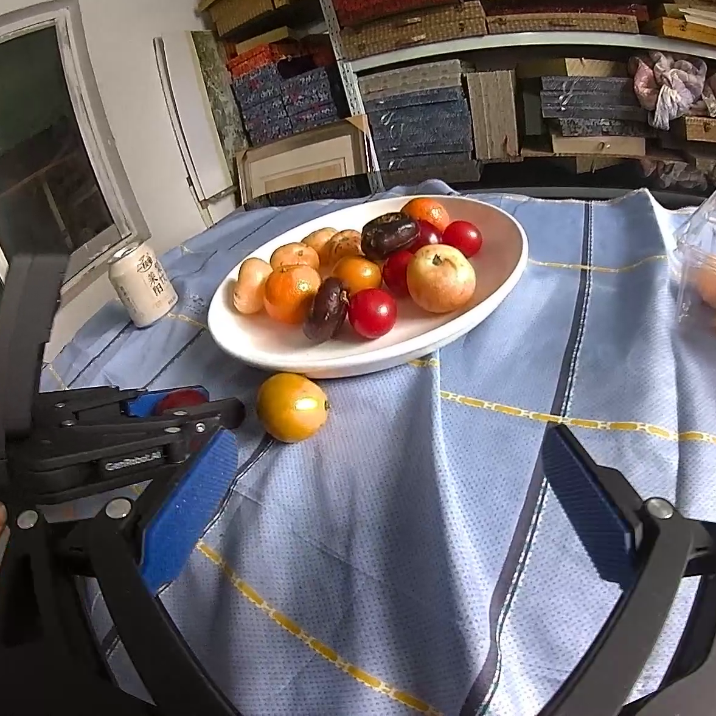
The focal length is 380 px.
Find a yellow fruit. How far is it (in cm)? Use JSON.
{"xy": [291, 406], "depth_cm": 18.3}
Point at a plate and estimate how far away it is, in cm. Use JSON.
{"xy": [491, 302], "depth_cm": 20.2}
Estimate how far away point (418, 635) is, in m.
0.102
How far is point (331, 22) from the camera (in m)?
1.050
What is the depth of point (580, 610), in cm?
9.6
